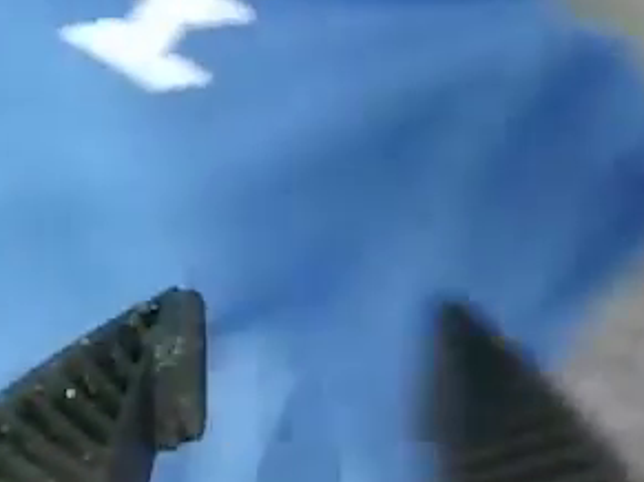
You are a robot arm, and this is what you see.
depth of point (x=279, y=288)
Tell me briefly. In camera coordinates, point (x=279, y=288) has a depth of 0.200 m.
What's the range from the camera to point (x=102, y=445)? Tell me briefly. Seen from the camera, point (x=102, y=445) lies at a depth of 0.103 m.
Which one is more distant from the lens: point (x=264, y=361) or point (x=501, y=354)? Tell me briefly. Between point (x=264, y=361) and point (x=501, y=354), the more distant from the lens is point (x=264, y=361).
Quick one: depth of point (x=133, y=135)? Tell me briefly. The camera is separated from point (x=133, y=135) by 0.187 m.
